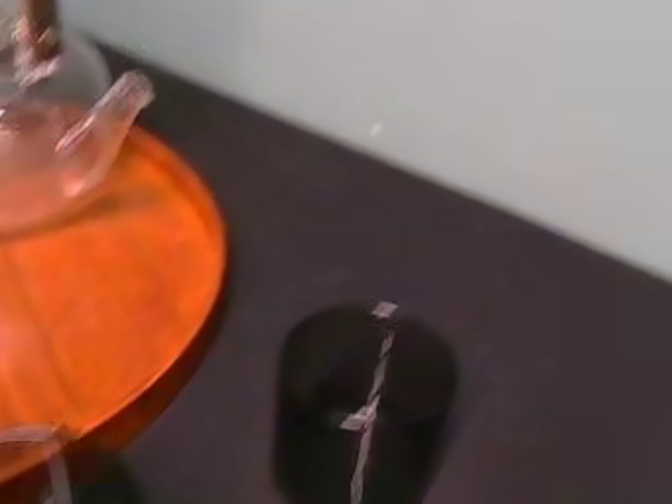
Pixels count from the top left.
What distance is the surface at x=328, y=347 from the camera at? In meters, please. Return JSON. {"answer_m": 0.300}
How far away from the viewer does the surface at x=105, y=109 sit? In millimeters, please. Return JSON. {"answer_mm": 377}
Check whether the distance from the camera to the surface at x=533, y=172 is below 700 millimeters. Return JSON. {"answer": true}
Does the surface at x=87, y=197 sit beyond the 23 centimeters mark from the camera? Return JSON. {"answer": true}
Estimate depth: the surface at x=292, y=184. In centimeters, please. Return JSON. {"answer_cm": 49.2}
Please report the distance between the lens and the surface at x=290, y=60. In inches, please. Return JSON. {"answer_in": 21.7}
